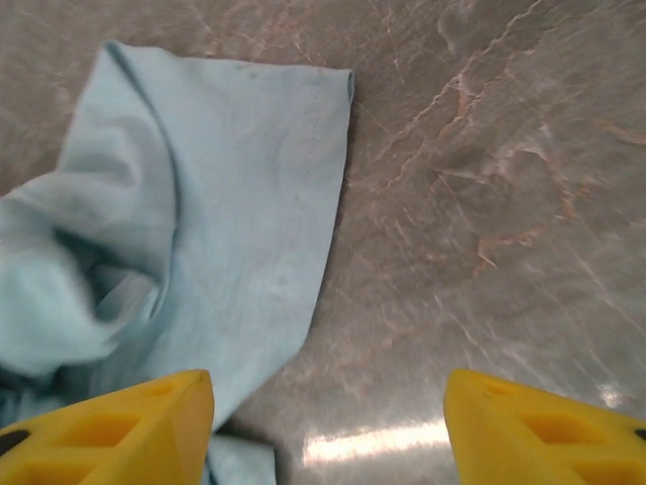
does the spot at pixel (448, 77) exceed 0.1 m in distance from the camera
Yes
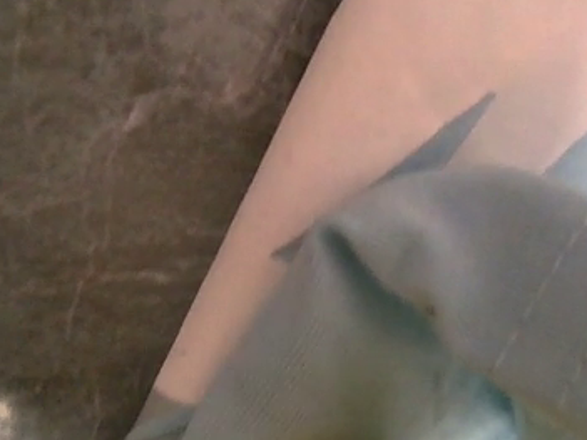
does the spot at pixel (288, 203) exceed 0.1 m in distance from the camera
No
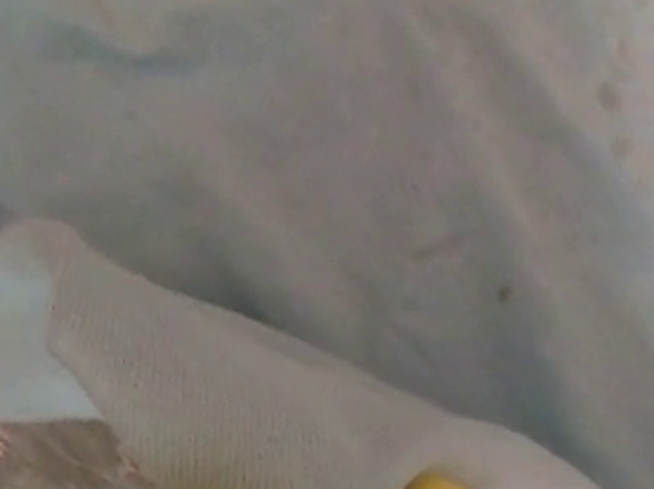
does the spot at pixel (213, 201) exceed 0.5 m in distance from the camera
No
